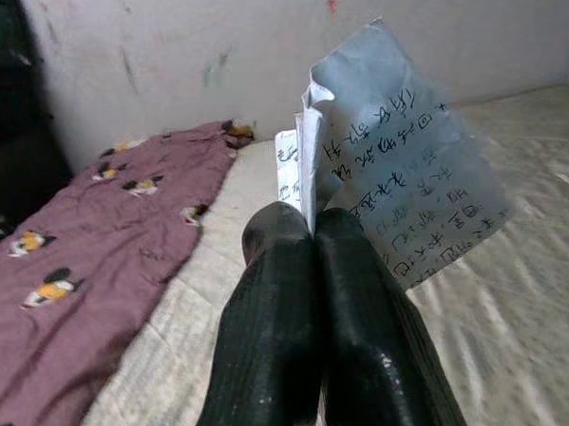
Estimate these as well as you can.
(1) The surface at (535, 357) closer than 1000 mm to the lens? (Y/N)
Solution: Y
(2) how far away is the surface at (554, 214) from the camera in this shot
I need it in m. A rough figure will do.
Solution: 0.67 m
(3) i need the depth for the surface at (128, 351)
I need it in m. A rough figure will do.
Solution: 0.60 m
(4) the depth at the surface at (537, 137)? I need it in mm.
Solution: 933 mm
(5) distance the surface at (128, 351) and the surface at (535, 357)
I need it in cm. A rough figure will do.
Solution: 55 cm
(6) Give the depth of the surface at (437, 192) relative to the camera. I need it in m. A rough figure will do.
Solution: 0.12 m
